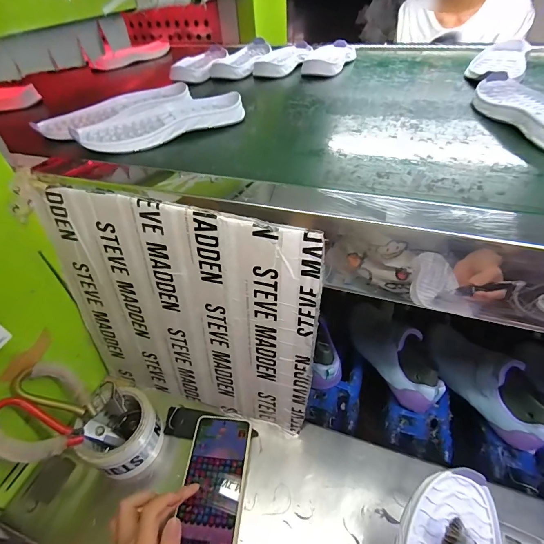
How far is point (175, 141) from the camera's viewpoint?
1.375ft

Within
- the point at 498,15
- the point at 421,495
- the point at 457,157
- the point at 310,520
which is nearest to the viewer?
the point at 421,495

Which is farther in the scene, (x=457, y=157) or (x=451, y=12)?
(x=451, y=12)

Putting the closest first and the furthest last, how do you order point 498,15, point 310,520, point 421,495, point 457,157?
point 421,495 < point 457,157 < point 310,520 < point 498,15

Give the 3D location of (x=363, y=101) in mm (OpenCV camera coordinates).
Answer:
(141, -264, 499)

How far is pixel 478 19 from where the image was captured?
1053 millimetres

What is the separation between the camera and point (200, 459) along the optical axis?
0.44 meters

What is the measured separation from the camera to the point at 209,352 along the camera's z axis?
16.71 inches

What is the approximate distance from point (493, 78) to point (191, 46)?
0.77 m

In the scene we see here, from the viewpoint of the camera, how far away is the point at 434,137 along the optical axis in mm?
391

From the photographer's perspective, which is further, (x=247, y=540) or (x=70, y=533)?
(x=70, y=533)

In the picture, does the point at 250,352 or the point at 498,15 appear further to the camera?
the point at 498,15

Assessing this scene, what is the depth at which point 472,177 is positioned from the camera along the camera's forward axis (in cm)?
31.8

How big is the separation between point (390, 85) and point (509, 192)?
14.03 inches

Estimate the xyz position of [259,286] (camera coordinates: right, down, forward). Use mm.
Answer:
(-13, 15, 331)

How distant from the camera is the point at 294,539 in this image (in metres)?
0.38

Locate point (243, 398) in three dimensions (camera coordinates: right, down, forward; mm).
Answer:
(-41, 182, 463)

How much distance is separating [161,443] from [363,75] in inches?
28.19

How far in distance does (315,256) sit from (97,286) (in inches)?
11.83

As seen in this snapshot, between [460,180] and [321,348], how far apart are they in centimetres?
30.9

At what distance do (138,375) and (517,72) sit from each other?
2.622 ft

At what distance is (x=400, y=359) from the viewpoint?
1.705 ft

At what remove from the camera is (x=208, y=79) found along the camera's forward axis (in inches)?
25.17
